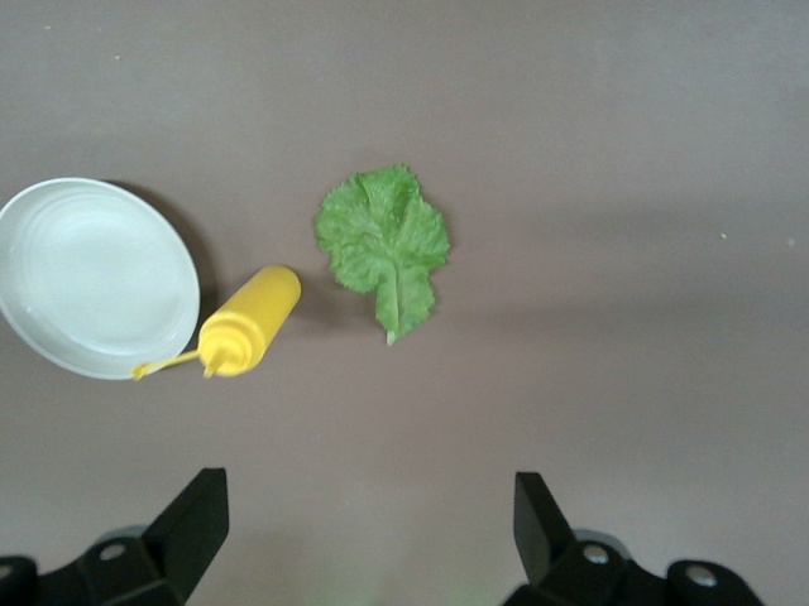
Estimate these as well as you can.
Does a rightward nudge carry the yellow squeeze bottle @ (237, 335) away from the centre or toward the centre of the image? Answer: toward the centre
Listing them left to right as the camera sees them, which should I name first, the green lettuce leaf or the yellow squeeze bottle @ (237, 335)? Answer: the yellow squeeze bottle
If you crop this photo from the bottom edge upward, is the green lettuce leaf the last of the two to be cut away, compared with the yellow squeeze bottle @ (237, 335)? Answer: yes
